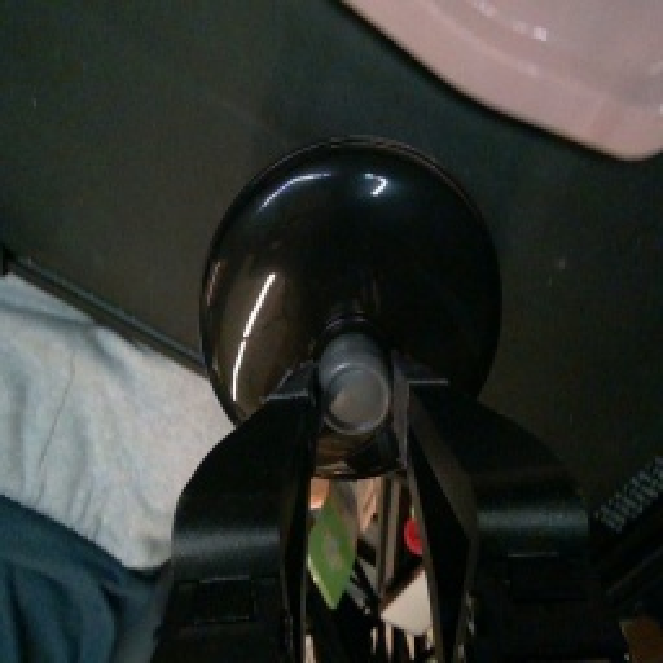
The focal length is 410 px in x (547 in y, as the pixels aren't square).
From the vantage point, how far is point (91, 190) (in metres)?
0.215

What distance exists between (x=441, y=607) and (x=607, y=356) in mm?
157

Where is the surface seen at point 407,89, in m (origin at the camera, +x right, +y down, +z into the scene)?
(0.031, -0.076, 0.171)

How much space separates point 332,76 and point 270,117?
0.104 ft

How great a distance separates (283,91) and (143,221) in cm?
9.5

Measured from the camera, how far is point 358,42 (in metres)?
0.167

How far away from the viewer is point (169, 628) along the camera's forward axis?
2.64 inches

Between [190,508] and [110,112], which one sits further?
[110,112]

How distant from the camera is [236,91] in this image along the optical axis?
0.595 feet

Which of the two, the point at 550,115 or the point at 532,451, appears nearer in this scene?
the point at 532,451

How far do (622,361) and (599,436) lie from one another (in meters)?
0.038

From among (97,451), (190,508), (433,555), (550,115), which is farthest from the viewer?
(97,451)

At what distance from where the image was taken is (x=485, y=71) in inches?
6.27

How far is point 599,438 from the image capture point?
0.736 feet

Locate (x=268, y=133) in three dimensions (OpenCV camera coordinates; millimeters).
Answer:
(-30, -68, 188)

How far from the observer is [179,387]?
0.270 m

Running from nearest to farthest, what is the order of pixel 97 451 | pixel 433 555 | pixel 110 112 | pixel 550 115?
pixel 433 555
pixel 550 115
pixel 110 112
pixel 97 451

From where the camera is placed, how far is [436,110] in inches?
6.79

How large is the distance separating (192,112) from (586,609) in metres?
0.197

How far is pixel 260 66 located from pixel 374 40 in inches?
1.97

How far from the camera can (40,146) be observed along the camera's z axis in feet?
0.690

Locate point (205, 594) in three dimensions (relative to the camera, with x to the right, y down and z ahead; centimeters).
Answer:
(-2.2, 3.5, 7.0)

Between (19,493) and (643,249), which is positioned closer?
(643,249)
